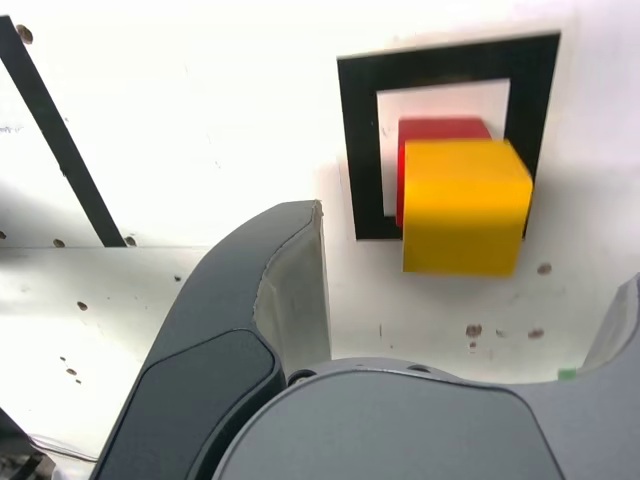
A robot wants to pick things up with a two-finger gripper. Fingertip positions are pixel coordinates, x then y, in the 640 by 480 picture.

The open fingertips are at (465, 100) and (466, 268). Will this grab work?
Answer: Yes

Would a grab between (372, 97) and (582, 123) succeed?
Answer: No

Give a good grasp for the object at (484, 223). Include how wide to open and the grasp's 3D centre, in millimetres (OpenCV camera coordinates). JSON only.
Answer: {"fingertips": [[377, 193], [536, 196]], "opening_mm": 65, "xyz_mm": [58, -19, 165]}

